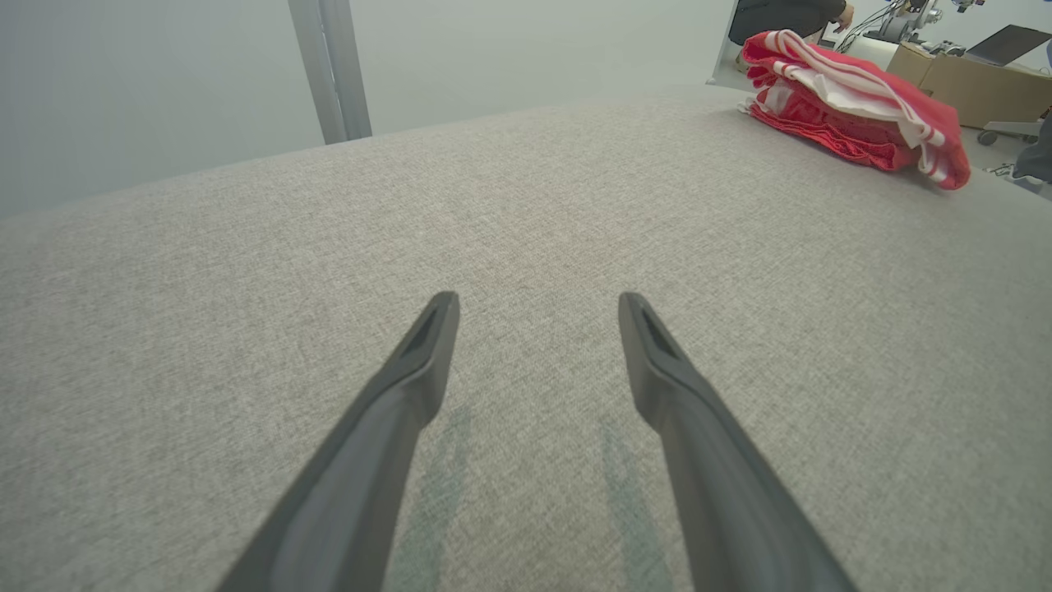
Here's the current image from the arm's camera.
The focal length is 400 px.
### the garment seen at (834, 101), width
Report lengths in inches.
Probably around 2.8 in.

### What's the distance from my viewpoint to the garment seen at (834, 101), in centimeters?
Its depth is about 32.9 cm.

